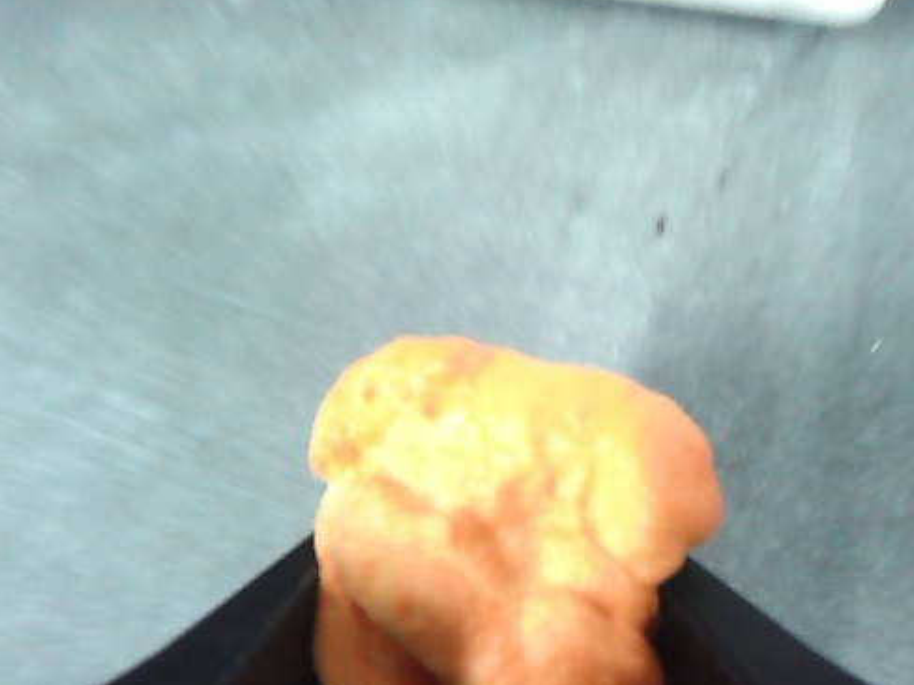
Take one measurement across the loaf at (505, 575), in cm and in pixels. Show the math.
Physical size ≈ 4.0 cm
Opposite edges: (319, 566), (663, 583)
Size in pixels = sqrt((663 - 319)^2 + (583 - 566)^2) = 344 px
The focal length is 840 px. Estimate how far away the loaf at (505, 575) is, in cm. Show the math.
Depth = focal length * physical size / size in pixels = 840 * 4.0 / 344 = 9.8 cm
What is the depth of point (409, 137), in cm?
26.4
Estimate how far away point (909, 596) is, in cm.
20.0
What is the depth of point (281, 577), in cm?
10.4
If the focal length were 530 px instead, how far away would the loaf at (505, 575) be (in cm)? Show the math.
Depth = focal length * physical size / size in pixels = 530 * 4.0 / 344 = 6.2 cm
